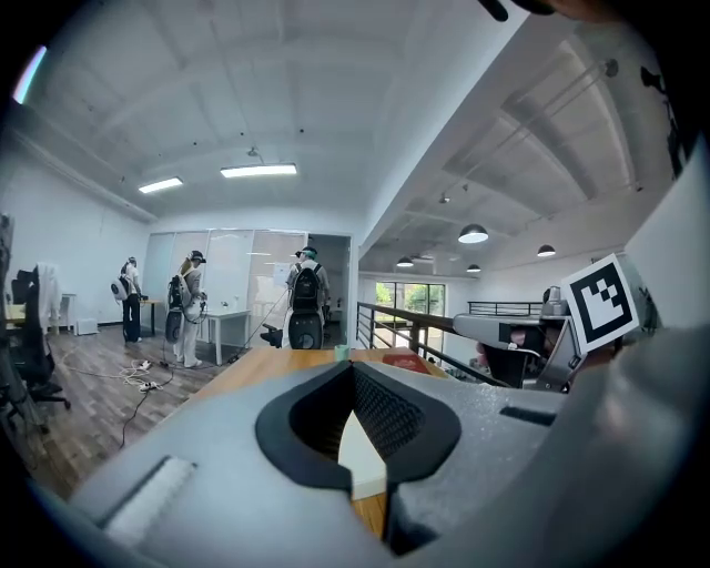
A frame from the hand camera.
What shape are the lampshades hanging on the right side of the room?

Dome-shaped

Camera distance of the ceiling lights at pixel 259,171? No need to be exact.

197 cm

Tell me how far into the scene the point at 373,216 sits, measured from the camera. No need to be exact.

252 cm

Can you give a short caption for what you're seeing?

Gripper's view of people working in a bright loft office

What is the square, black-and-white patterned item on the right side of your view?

A fiducial marker tag

